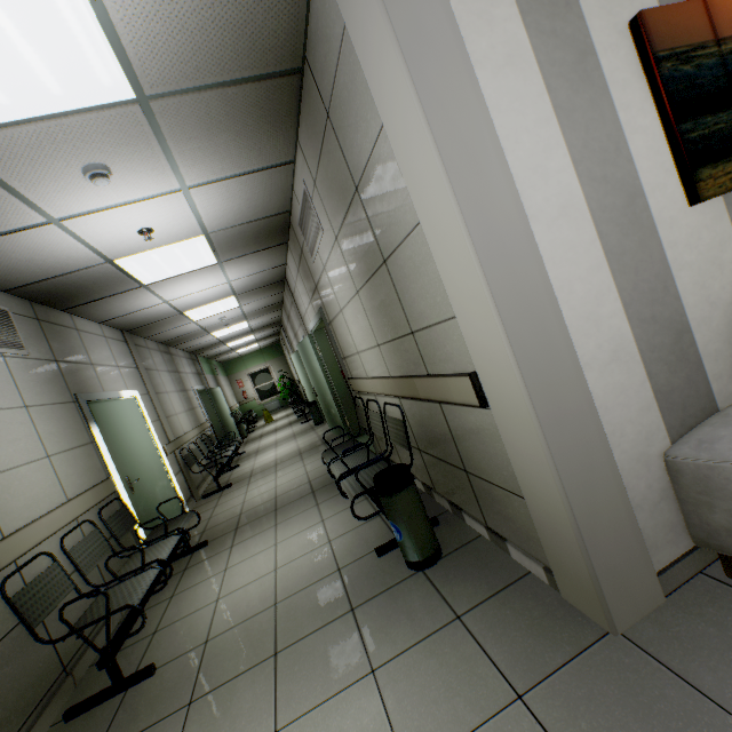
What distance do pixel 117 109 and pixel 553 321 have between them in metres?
2.63

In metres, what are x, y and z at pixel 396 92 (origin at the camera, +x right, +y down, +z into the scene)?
(0.12, -1.12, 1.49)

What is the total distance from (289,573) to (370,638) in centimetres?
119

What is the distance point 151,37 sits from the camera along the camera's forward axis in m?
1.79

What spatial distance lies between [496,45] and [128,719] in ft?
12.9

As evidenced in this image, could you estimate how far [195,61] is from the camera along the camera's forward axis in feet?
6.57

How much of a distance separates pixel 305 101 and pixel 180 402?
7.24 meters

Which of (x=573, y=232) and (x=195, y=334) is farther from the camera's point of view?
(x=195, y=334)

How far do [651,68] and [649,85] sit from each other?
0.06 meters

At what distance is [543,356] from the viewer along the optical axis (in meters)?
1.49

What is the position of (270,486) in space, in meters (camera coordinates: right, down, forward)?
(-1.49, 1.88, 5.71)

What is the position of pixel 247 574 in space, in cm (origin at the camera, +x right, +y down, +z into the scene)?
(-105, 185, 324)

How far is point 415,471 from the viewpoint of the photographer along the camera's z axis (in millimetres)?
3590

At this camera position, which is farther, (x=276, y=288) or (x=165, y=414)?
(x=276, y=288)

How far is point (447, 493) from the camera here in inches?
115

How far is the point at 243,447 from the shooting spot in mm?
10992

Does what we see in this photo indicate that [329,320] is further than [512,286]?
Yes

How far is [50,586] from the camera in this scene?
263cm

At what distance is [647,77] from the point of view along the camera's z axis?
1.70 m

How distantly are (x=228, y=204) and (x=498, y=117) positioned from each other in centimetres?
288

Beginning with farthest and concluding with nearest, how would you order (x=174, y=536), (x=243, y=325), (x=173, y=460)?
(x=243, y=325), (x=173, y=460), (x=174, y=536)

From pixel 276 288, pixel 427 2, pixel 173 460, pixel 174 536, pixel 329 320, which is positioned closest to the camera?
pixel 427 2

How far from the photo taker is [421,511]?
2414 millimetres
